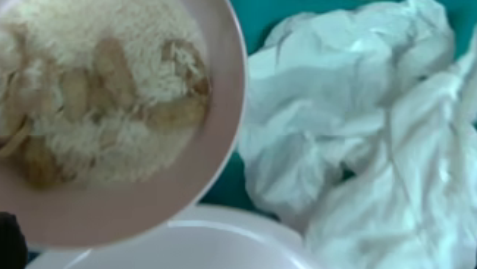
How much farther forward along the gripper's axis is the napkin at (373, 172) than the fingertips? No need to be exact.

Roughly 8 centimeters ahead of the tips.

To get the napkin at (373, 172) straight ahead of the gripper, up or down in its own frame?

Move the gripper down.

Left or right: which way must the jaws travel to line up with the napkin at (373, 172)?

Right!

